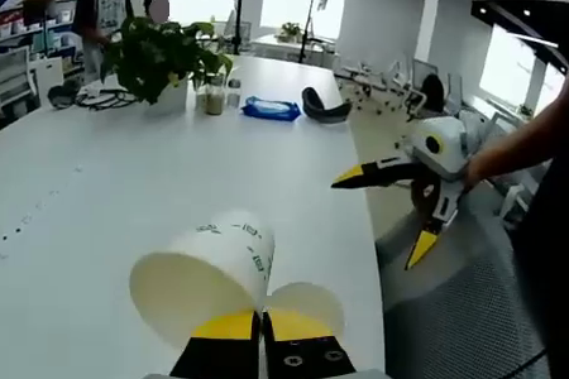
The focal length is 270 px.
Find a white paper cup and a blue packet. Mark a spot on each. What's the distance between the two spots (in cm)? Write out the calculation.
White paper cup: at (210, 273), depth ≈ 10.1 cm
Blue packet: at (264, 109), depth ≈ 78.0 cm
Gap in the image plane ≈ 26.1 cm
Depth gap = 78.0 − 10.1 = 67.9 cm
Total distance = √(gap in the image plane² + depth gap²) = √(26.1² + 67.9²) = 72.7 cm
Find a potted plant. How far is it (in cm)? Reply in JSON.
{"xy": [154, 58], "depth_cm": 58.0}
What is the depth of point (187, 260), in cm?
10.3
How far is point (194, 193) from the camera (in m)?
0.47
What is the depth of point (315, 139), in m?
0.70
